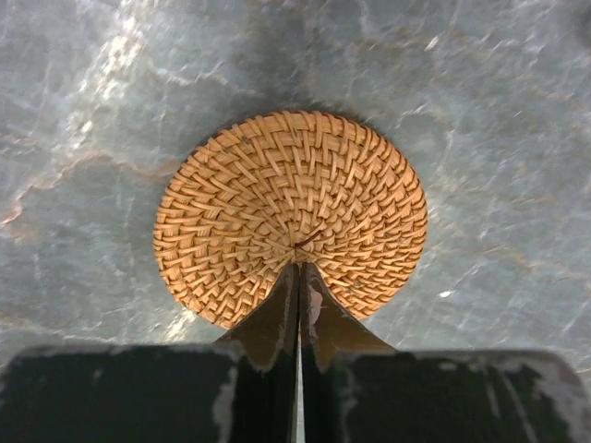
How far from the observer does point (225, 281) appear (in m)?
0.145

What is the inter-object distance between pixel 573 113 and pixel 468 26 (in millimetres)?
56

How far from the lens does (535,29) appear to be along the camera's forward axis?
0.412 feet

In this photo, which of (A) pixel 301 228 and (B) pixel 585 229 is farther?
(B) pixel 585 229

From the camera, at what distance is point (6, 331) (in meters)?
0.154

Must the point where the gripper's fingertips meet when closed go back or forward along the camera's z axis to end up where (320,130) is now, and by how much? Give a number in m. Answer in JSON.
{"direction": "back", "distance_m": 0.022}

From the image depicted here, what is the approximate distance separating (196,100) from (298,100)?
0.104ft

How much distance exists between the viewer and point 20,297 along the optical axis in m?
0.147

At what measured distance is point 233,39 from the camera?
0.378ft

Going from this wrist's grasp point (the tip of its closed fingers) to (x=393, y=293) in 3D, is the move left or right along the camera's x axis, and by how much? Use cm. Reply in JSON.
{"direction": "right", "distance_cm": 3.9}

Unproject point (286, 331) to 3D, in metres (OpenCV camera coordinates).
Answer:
(-0.002, 0.024, 0.087)

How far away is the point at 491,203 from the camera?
15.7cm

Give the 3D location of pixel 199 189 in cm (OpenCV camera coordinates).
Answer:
(-3.2, -1.0, 13.2)

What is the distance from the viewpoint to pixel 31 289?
0.146 metres

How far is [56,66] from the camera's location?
11.3 centimetres

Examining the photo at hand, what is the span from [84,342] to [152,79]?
11.0 cm

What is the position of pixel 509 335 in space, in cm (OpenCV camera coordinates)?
(10.9, 5.8, 19.9)

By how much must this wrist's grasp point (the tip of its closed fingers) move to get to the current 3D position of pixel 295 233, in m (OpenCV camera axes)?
(-0.001, -0.015, -0.009)

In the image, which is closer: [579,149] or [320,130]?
[320,130]

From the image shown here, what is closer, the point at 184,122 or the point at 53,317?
the point at 184,122

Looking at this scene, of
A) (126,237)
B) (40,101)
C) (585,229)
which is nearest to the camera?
(40,101)

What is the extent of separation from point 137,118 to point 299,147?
0.051m

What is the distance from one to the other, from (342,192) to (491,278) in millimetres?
90

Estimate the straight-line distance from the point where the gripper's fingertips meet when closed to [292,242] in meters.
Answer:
0.014

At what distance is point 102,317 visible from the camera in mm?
157

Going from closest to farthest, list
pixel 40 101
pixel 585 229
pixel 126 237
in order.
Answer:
1. pixel 40 101
2. pixel 126 237
3. pixel 585 229
